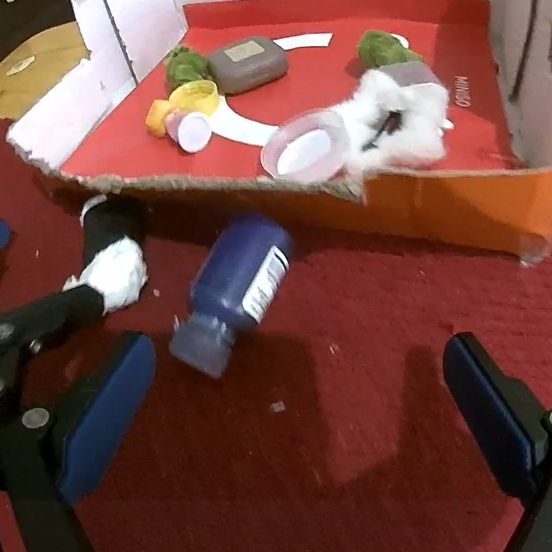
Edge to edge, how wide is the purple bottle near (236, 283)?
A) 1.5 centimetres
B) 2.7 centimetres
B
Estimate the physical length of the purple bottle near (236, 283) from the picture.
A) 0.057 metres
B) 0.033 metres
A
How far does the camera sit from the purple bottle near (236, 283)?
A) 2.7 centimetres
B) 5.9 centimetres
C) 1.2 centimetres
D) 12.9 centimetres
D
